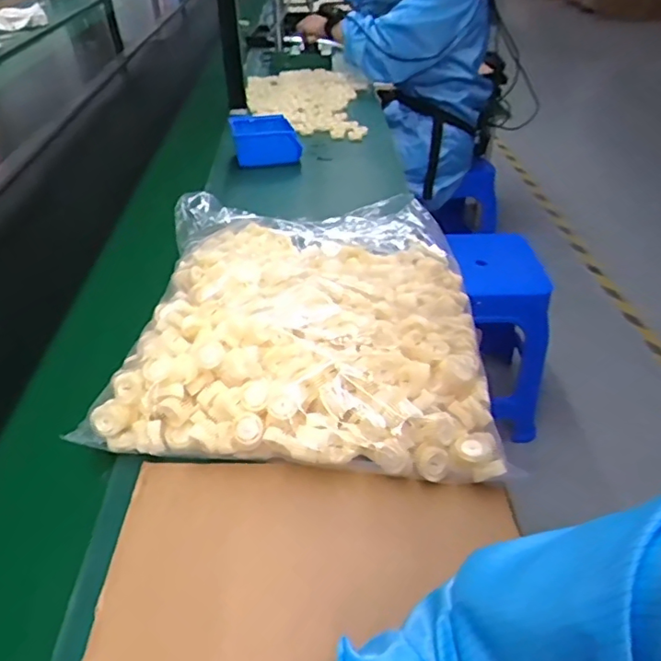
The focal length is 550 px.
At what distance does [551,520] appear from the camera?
1742mm

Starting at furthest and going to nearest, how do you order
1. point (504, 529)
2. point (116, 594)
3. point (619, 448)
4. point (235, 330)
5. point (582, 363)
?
point (619, 448) > point (582, 363) > point (235, 330) > point (504, 529) > point (116, 594)

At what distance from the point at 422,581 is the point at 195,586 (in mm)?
199

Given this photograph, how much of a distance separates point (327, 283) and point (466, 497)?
0.28m

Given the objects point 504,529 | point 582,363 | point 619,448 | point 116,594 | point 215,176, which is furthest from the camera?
point 619,448

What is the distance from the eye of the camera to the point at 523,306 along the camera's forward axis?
1.39 metres

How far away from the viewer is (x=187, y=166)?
119.0 cm

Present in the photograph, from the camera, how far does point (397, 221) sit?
2.803 ft

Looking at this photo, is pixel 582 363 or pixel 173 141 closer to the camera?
pixel 173 141

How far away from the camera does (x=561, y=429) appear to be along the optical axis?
1.62m

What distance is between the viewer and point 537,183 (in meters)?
2.54

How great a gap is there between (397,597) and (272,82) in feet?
4.65

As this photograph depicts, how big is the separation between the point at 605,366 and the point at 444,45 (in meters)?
0.94

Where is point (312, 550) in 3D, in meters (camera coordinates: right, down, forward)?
(-0.016, 0.199, 0.499)

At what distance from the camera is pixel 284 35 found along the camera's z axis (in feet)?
5.65

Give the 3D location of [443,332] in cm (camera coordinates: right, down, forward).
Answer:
(12.7, 0.3, 62.0)

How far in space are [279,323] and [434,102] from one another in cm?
122.0

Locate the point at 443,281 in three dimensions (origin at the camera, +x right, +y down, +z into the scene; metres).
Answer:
(0.153, -0.067, 0.751)

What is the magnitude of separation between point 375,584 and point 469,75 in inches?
54.16

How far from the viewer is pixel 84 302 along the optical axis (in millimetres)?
930

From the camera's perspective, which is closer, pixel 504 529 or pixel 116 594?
pixel 116 594

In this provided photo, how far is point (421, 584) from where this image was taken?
498 millimetres

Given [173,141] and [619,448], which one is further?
[619,448]
